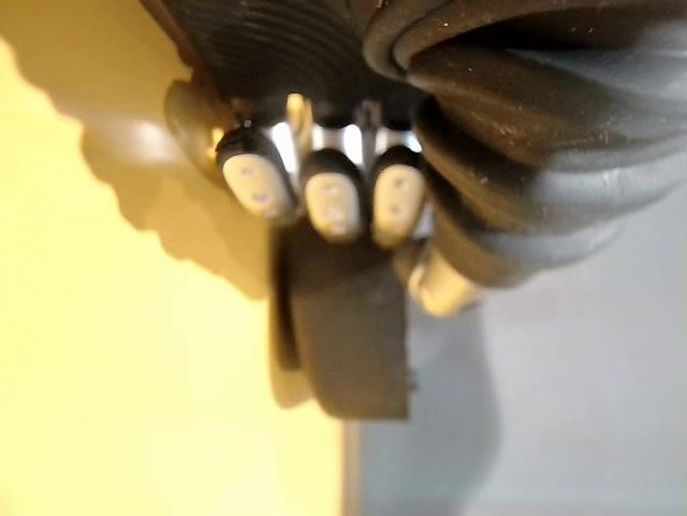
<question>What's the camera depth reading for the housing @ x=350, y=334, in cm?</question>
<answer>about 14.7 centimeters</answer>
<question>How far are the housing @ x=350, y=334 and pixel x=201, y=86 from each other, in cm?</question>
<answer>about 11.2 centimeters</answer>
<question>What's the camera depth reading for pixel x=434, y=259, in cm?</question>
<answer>about 7.7 centimeters</answer>
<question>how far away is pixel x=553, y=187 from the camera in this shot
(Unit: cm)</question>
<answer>about 4.8 centimeters</answer>
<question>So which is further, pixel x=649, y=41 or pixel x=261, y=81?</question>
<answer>pixel x=261, y=81</answer>
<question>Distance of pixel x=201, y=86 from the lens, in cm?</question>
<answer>about 11.3 centimeters</answer>
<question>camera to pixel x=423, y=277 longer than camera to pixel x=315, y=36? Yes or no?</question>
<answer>yes</answer>
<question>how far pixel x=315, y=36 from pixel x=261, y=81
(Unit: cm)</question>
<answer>about 2.0 centimeters</answer>
